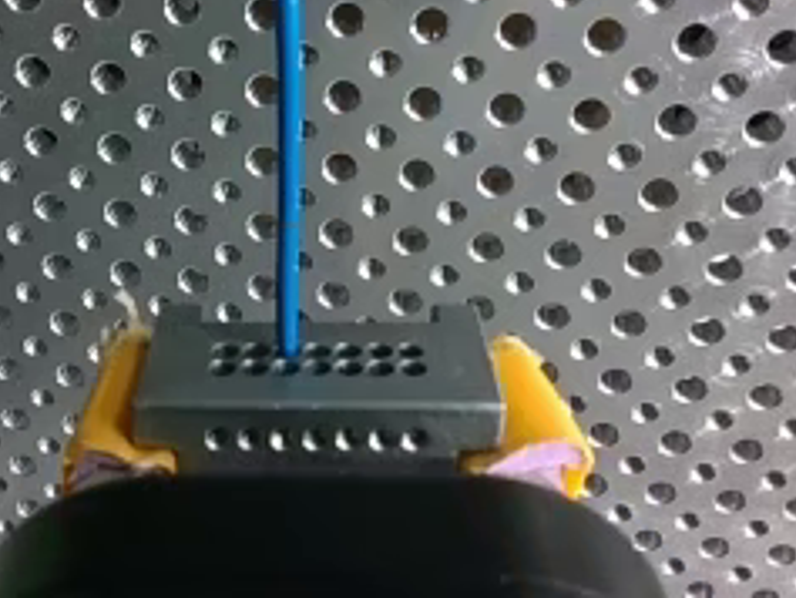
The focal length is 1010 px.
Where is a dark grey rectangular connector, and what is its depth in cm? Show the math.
Position in the image: (384, 401)
Edges: (139, 388), (498, 388)
Apparent size = 498 - 139 = 359 px
True size: about 4.0 cm
Distance = focal length * true size / apparent size = 1010 * 4.0 / 359 = 11.3 cm
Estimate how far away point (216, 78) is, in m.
0.254
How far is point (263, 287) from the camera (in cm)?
29.0
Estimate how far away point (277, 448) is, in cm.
11.3
